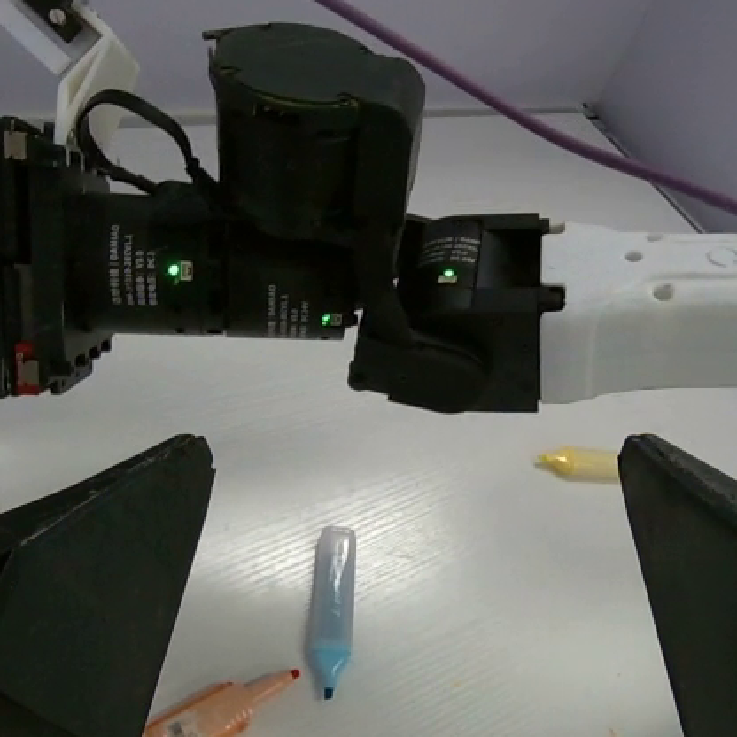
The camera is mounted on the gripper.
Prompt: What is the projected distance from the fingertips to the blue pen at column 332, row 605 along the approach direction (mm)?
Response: 70 millimetres or so.

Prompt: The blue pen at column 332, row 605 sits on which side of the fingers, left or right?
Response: left

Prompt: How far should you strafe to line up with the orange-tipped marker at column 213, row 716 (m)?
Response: For the orange-tipped marker at column 213, row 716: 0.111 metres to the left.

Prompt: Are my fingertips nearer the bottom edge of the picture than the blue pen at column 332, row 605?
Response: No.

